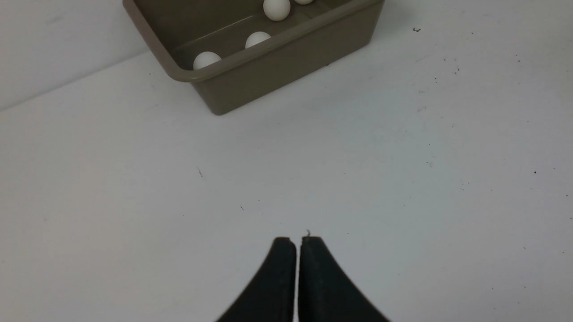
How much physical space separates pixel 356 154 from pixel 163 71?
0.301 metres

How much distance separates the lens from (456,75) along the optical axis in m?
0.501

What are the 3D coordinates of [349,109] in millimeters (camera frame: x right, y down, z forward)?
(74, -67, 482)

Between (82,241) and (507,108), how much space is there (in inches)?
18.81

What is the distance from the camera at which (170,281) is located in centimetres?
36.9

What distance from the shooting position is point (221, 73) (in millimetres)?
425

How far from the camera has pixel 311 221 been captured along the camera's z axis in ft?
1.290

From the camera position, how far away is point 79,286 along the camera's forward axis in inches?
14.76

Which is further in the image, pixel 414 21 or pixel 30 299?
pixel 414 21

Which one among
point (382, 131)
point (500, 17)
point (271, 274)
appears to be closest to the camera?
point (271, 274)

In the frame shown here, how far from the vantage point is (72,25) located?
20.60 inches

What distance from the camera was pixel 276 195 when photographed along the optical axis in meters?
0.417

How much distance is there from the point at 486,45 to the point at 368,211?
0.996 feet

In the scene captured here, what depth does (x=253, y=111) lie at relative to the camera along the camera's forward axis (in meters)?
0.497

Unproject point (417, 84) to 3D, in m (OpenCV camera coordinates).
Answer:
(0.160, -0.100, 0.498)

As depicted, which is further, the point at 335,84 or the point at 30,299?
the point at 335,84

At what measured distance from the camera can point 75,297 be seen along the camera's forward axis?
36.9 cm

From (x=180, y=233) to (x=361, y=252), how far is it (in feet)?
0.575

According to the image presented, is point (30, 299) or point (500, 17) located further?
point (500, 17)

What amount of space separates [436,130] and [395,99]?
6.5cm

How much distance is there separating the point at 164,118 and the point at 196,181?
4.56 inches

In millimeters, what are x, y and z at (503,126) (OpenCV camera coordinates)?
(235, -43, 444)

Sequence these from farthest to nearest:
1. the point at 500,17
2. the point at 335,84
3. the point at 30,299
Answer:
the point at 500,17, the point at 335,84, the point at 30,299
